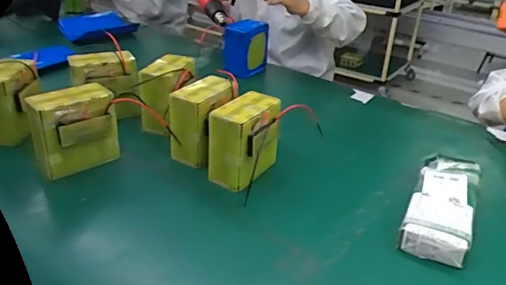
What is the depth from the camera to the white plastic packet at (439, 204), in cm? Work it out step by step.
Edges: (456, 158), (428, 259)
Actual size across the view ≈ 18.8 cm
Size in the image = sqrt((456 - 428)^2 + (259 - 158)^2) = 105 px
Focal length ≈ 450 px
Depth = focal length * actual size / size in the image = 450 * 18.8 / 105 = 80.6 cm
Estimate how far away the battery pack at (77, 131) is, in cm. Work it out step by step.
Edges: (31, 140), (117, 121)
Actual size across the view ≈ 16.4 cm
Size in the image = sqrt((117 - 31)^2 + (140 - 121)^2) = 88 px
Depth = focal length * actual size / size in the image = 450 * 16.4 / 88 = 83.9 cm
